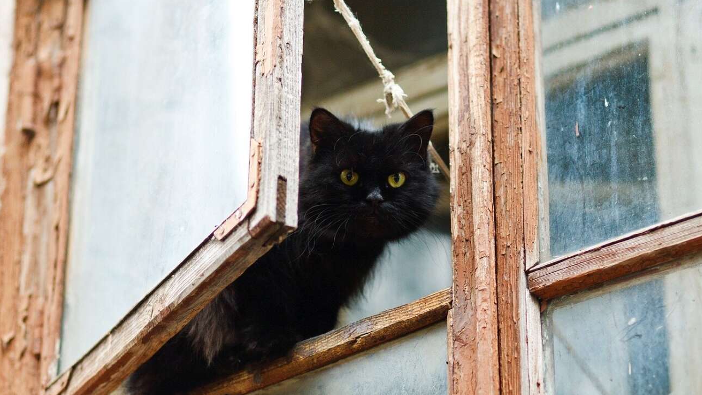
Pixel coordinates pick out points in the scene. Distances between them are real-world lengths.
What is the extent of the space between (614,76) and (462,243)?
0.50 meters

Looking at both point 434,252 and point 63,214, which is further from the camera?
point 434,252

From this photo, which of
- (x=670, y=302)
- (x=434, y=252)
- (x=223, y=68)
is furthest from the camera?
(x=434, y=252)

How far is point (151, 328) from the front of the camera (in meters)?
2.45

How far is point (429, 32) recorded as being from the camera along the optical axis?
4416 millimetres

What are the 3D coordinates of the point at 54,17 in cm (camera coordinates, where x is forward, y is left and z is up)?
(368, 98, 59)

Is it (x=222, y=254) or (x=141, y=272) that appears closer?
(x=222, y=254)

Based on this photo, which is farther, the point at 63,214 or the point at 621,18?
the point at 63,214

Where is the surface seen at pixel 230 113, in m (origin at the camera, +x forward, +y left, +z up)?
(2.41, 0.26, 0.18)

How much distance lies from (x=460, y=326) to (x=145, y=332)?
705mm

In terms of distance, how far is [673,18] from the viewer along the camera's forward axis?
7.88ft

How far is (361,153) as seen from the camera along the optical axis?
3.18 meters

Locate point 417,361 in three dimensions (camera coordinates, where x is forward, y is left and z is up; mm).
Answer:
(2447, -147, -363)

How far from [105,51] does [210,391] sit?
113 cm

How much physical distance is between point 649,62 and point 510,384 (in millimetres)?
763

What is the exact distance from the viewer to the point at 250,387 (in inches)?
108

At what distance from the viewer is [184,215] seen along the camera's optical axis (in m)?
2.50

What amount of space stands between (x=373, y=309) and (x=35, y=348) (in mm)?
1584

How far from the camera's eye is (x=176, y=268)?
93.8 inches

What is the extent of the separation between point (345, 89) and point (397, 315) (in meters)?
2.51

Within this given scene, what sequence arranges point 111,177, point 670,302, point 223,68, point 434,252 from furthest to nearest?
point 434,252, point 111,177, point 223,68, point 670,302

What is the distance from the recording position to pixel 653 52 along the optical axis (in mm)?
2414

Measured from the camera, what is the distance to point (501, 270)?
2405 mm
